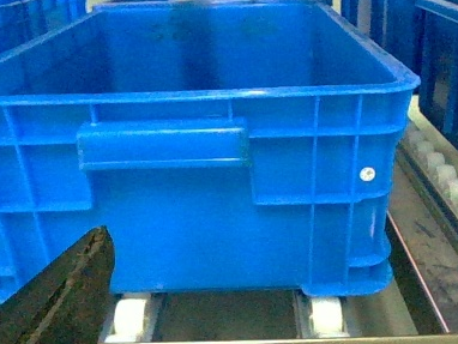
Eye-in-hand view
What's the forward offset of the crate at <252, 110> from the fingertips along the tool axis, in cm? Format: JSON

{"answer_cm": 18.9}

